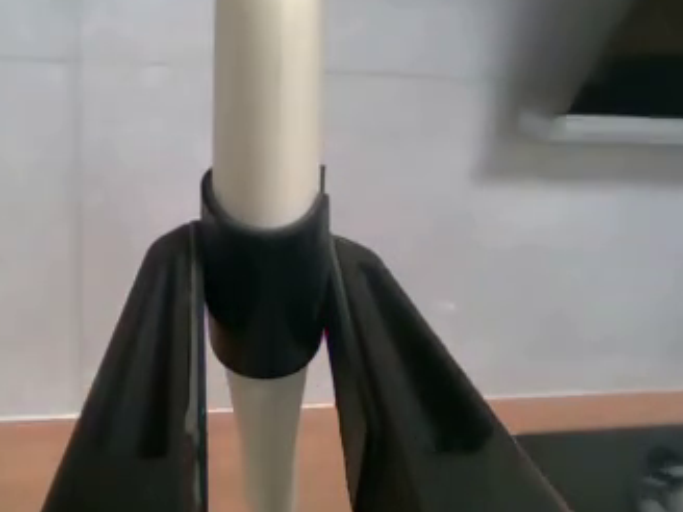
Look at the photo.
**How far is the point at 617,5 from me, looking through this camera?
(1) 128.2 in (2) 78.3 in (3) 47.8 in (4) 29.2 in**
4

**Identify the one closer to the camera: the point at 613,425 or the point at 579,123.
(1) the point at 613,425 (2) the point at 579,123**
2

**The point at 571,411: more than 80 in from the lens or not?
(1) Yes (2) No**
2

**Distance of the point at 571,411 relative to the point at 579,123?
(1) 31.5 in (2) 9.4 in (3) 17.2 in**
3

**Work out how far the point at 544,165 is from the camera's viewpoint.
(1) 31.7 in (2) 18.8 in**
1

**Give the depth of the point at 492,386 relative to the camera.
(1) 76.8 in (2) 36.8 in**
2

